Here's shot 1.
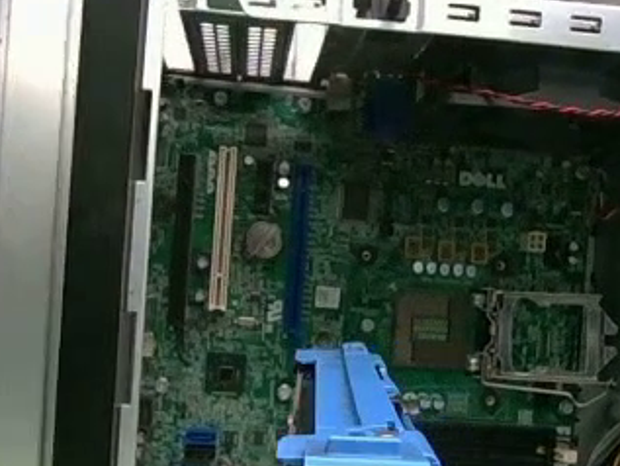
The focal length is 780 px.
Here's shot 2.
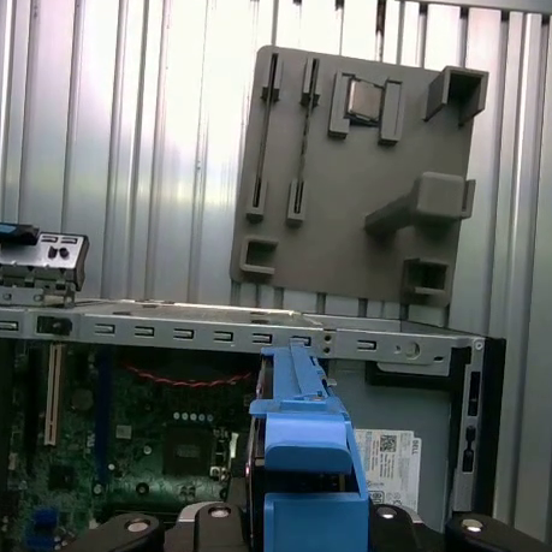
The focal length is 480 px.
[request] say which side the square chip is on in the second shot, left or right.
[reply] left
